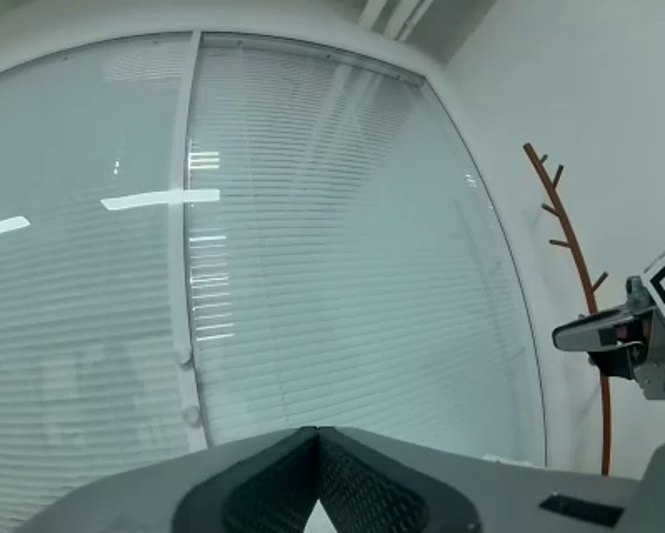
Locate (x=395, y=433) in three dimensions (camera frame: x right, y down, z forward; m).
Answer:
(0.142, 0.351, 0.458)

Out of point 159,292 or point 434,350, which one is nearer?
point 159,292

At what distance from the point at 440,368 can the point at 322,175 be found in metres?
0.56

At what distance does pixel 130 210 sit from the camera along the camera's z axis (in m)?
0.42

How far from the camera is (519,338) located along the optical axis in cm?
71.3

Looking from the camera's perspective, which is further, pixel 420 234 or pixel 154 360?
pixel 420 234

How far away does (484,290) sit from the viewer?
0.71m

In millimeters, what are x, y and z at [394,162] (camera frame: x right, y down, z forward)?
(188, -318, 749)

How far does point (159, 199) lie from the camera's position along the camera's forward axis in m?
0.45

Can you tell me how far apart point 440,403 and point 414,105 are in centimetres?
107.2

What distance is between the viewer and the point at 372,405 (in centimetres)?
46.4

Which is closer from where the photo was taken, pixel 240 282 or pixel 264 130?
pixel 240 282

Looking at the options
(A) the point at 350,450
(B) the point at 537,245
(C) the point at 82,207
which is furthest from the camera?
(B) the point at 537,245

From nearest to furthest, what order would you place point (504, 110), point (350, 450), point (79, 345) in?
point (350, 450), point (79, 345), point (504, 110)

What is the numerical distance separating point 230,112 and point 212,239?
0.39 meters

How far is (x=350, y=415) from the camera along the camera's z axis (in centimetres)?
44.1

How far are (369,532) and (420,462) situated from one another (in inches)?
1.27

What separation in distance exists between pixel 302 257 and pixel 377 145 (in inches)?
18.30

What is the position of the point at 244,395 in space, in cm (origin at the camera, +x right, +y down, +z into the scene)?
(-15.4, 22.5, 38.6)

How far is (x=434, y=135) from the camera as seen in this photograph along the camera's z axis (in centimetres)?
90.8

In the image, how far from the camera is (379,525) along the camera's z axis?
55 mm

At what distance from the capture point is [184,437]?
1.040 feet

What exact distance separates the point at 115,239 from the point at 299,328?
1.329 feet
